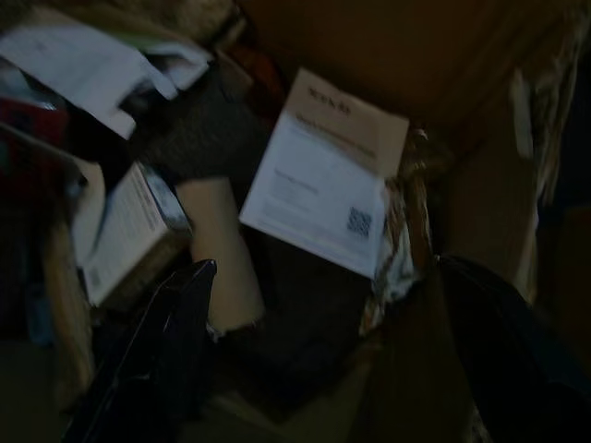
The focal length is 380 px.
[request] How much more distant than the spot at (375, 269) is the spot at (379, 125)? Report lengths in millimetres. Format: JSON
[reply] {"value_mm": 43}
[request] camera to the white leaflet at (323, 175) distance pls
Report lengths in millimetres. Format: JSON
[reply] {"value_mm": 243}
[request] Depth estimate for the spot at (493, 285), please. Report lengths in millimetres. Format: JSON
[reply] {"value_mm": 83}
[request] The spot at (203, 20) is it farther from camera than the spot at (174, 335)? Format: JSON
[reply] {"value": true}
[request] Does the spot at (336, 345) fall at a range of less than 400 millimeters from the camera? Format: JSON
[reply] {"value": true}
